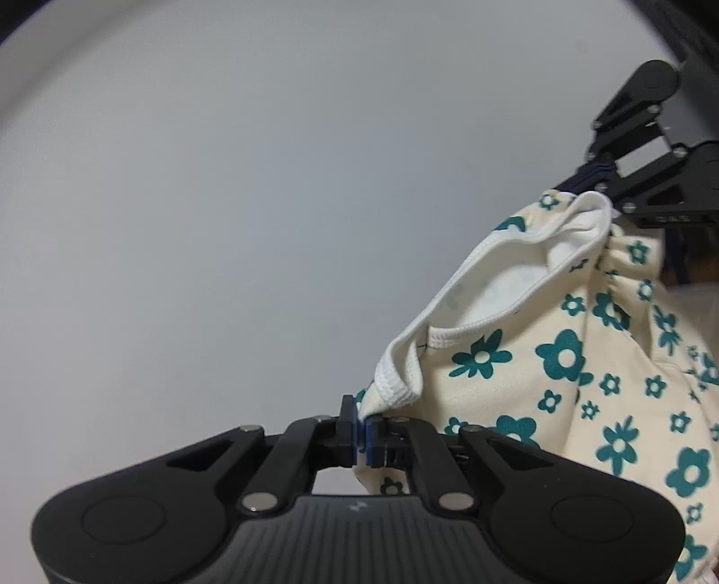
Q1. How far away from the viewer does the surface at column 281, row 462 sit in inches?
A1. 3in.

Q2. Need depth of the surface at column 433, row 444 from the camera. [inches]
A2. 3in.

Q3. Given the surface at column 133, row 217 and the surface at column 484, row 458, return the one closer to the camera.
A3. The surface at column 484, row 458.

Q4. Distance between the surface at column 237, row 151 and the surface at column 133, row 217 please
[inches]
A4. 11in.

